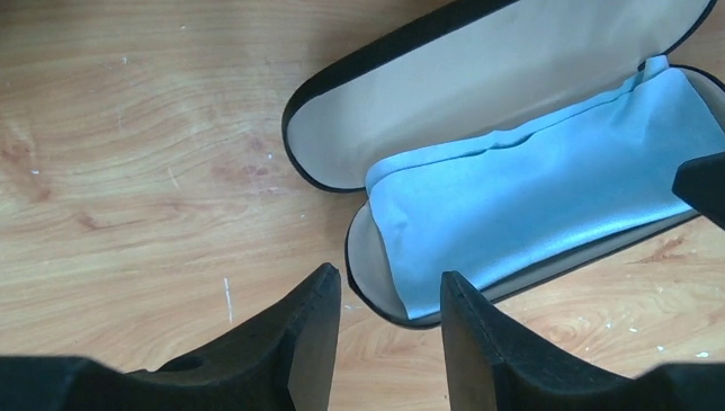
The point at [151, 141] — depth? About 19.8 cm.
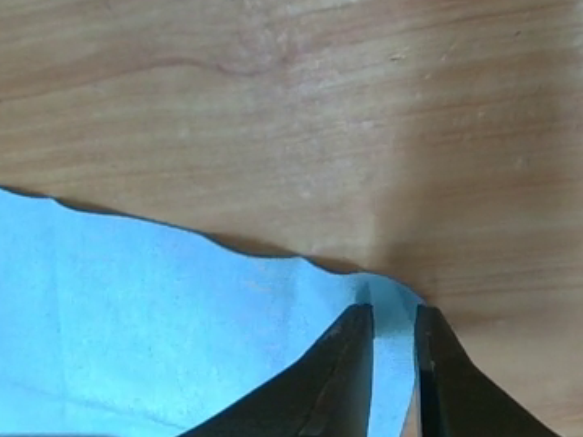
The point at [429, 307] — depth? About 14.0 cm.
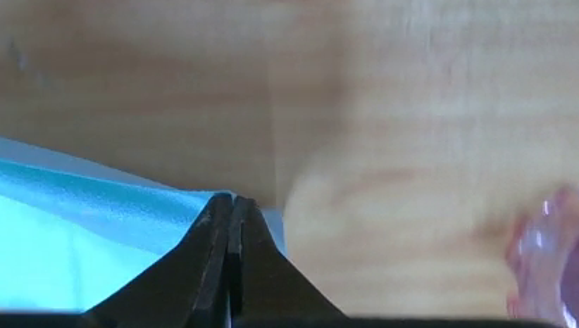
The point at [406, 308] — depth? About 22.6 cm.
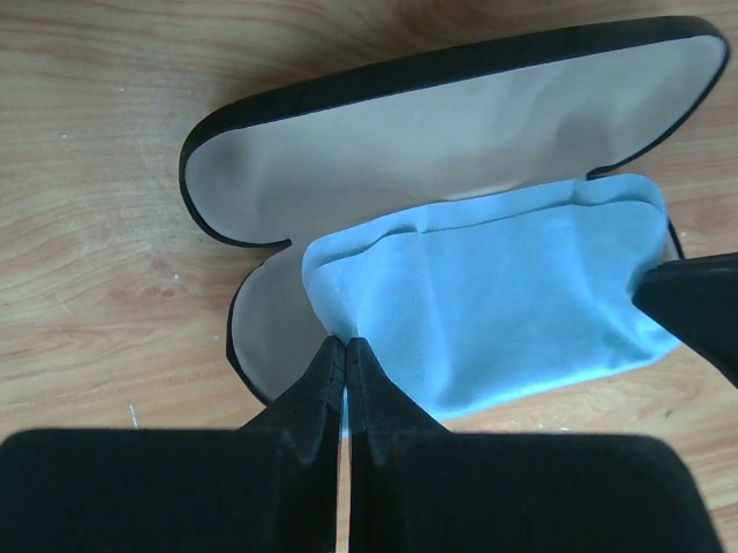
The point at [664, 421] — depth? About 26.4 cm.
